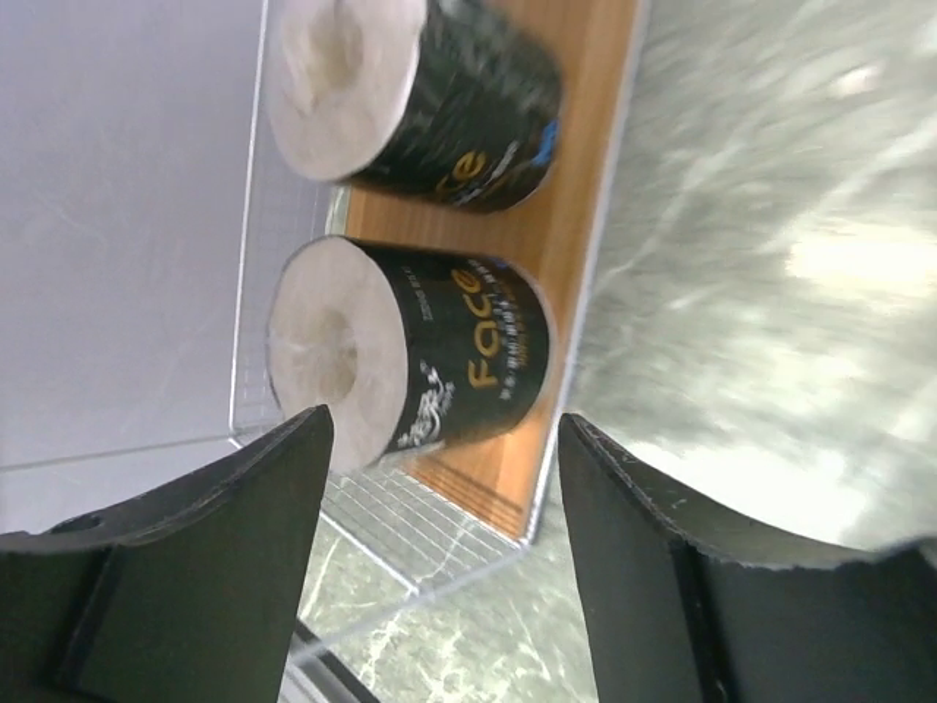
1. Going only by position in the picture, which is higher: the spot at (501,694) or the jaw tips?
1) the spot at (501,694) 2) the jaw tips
2) the jaw tips
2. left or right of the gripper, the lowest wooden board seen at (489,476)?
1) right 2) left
1) right
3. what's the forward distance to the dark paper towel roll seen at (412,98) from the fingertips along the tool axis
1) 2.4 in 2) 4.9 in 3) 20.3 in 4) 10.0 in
2) 4.9 in
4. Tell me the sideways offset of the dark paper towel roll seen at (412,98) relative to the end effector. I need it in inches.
Left 0.6 in.
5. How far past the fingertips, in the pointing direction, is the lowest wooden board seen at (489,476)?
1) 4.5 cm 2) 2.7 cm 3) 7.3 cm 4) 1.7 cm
3) 7.3 cm
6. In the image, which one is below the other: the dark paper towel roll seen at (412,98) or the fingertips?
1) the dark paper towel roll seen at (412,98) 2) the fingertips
2) the fingertips
